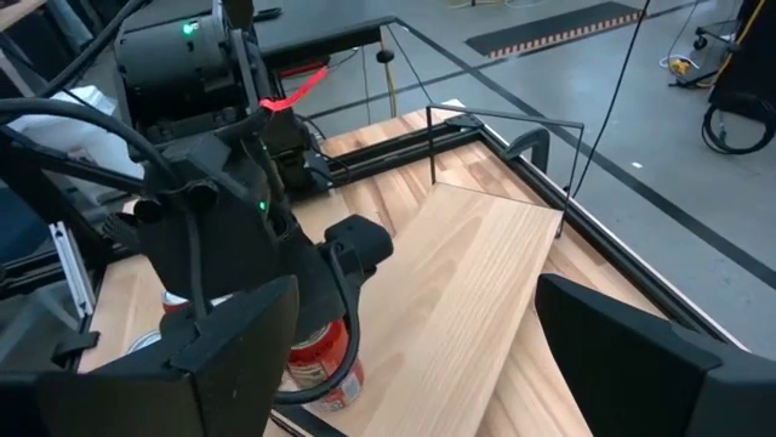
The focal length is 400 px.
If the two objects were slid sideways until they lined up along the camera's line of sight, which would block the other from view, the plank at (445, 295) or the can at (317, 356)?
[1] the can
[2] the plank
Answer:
[1] the can
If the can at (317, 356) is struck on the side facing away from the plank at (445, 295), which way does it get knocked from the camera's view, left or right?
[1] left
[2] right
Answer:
[2] right
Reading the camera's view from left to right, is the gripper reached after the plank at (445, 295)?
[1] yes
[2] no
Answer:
[2] no
